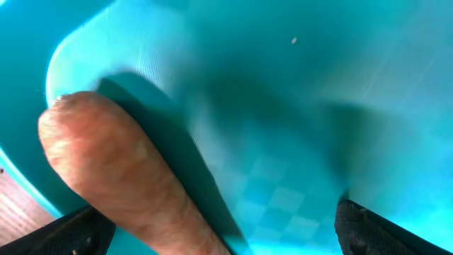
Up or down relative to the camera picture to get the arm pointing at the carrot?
up
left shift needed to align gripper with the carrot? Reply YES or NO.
YES
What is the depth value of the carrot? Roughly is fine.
about 3 in
